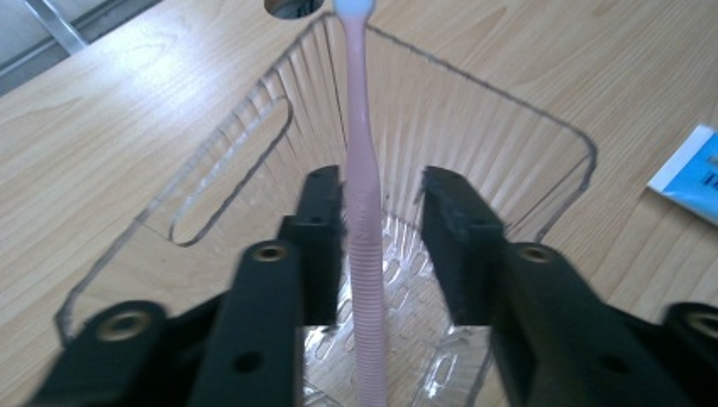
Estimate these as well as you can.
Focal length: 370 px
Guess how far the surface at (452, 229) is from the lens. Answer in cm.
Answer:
About 8.6 centimetres.
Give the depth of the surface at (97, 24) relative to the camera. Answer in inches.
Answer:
I'd estimate 48.1 inches.
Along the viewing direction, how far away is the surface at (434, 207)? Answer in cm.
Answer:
Around 9.9 centimetres.
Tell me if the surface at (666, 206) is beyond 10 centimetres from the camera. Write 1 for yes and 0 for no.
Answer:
1
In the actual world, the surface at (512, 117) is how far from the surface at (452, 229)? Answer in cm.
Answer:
The distance is about 4.5 centimetres.
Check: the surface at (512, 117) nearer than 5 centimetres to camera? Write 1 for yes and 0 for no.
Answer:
0
